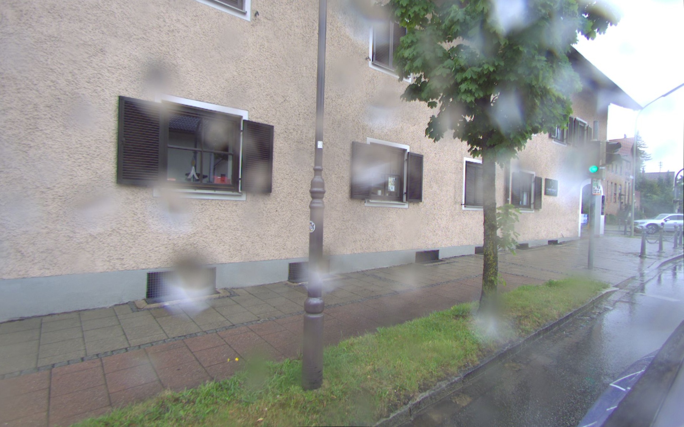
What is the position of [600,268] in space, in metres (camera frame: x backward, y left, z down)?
(-8.71, -6.47, 1.41)

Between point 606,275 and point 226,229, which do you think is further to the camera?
point 606,275

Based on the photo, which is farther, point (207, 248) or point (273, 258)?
point (273, 258)

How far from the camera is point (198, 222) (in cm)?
545

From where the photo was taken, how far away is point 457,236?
383 inches

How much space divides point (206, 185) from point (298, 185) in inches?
64.9

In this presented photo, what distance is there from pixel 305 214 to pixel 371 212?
172 centimetres

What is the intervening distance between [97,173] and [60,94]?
99 centimetres

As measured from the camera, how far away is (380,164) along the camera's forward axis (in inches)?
524

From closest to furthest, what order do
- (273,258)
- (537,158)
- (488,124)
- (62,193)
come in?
(488,124) → (62,193) → (273,258) → (537,158)

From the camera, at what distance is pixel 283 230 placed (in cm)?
637

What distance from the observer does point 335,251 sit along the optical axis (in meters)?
7.12

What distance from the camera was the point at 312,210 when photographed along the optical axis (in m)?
6.76

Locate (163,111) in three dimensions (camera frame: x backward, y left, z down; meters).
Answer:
(-5.03, 2.48, -1.34)

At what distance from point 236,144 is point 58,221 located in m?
2.58

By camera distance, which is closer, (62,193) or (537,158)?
(62,193)

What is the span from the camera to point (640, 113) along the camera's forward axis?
775 inches

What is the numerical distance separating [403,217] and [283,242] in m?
3.26

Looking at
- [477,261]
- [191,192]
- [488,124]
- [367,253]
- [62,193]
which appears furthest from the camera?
[477,261]

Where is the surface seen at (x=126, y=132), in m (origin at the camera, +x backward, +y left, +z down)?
(-4.76, 2.83, -1.00)

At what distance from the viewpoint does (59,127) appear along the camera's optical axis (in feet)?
14.3

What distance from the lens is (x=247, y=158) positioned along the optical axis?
5858 mm

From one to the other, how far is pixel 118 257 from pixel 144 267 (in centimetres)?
35
